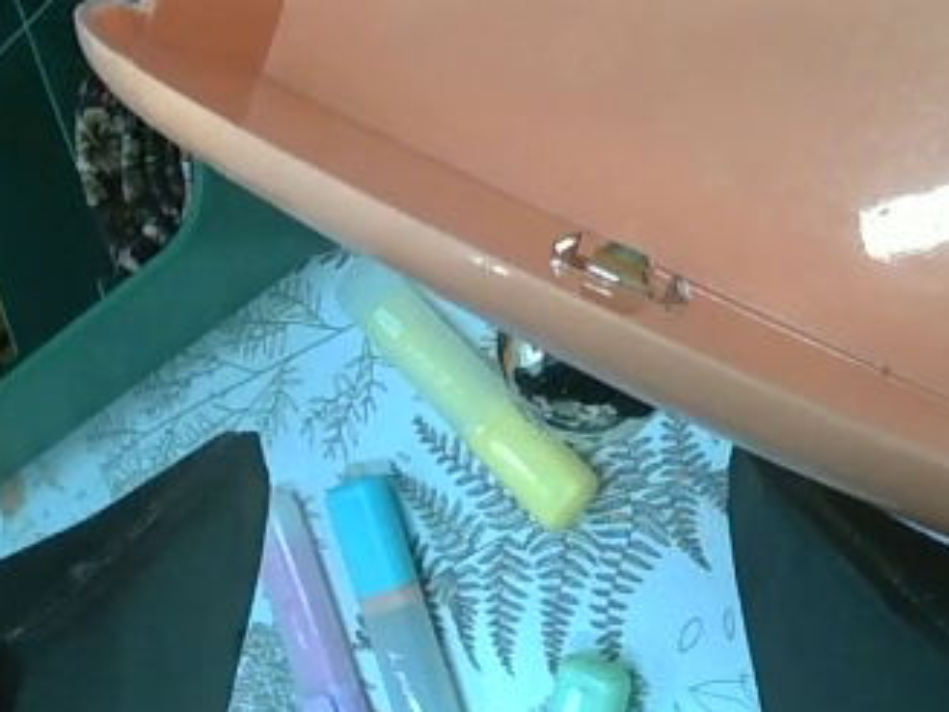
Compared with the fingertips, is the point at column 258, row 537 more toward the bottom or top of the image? The point at column 258, row 537 is closer to the bottom edge than the fingertips.
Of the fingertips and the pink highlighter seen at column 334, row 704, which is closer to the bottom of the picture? The pink highlighter seen at column 334, row 704 is closer to the bottom edge than the fingertips.
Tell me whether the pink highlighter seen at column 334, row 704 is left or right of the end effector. My answer: left.
